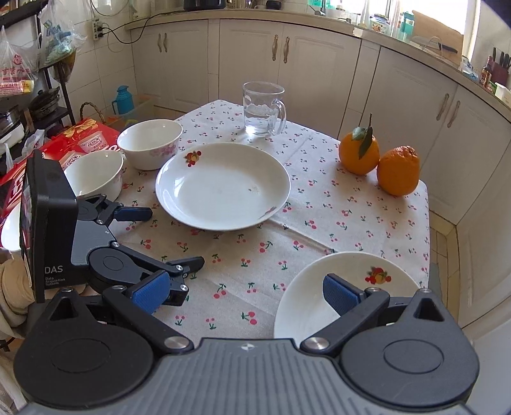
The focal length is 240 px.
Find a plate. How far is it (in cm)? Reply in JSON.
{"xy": [219, 186], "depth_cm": 34.3}
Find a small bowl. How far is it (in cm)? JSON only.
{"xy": [141, 140], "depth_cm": 37.3}
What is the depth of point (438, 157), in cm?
83.6
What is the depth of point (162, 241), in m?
0.28
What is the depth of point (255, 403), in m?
0.04
